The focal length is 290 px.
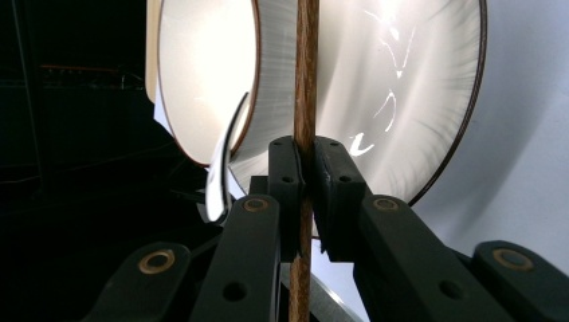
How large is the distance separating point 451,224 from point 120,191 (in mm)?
1285

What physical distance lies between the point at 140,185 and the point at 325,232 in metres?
1.308

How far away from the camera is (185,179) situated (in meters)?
1.387

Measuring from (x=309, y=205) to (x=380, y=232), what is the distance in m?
0.038

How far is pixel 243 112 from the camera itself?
0.145 m

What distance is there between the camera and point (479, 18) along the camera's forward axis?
0.095 m

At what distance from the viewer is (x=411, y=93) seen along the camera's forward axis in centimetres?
13.6

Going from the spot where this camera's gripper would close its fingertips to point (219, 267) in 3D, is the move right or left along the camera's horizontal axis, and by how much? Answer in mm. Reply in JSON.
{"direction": "left", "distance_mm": 22}

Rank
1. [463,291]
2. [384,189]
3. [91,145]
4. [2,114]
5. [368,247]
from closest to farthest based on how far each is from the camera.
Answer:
[463,291] → [368,247] → [384,189] → [2,114] → [91,145]

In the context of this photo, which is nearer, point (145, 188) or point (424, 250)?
point (424, 250)

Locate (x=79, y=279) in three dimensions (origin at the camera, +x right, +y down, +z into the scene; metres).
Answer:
(-0.664, 0.384, 0.936)

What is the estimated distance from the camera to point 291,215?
8.1 centimetres

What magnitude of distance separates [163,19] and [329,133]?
0.125 metres

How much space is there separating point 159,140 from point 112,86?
1.232 ft

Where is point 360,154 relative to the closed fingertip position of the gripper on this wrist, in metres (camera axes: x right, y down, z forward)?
(0.032, -0.011, 0.048)

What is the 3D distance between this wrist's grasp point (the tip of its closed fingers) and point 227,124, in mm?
54

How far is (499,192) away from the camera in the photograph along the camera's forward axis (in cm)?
12.3

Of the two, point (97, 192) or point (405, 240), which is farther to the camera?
point (97, 192)

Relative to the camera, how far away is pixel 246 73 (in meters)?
0.192

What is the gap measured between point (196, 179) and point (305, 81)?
1407 mm

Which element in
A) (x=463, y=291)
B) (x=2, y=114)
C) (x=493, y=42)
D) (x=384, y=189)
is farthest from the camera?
(x=2, y=114)

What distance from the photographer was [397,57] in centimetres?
13.9

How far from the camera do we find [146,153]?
1.309m

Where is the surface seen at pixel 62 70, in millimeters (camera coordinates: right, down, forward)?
(-1019, -417, 1324)

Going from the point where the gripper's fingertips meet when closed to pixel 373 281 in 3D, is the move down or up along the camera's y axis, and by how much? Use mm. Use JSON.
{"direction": "down", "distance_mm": 20}

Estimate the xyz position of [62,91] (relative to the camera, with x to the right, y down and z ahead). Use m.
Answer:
(-0.902, -0.282, 1.172)

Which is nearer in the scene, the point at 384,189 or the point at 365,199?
the point at 365,199
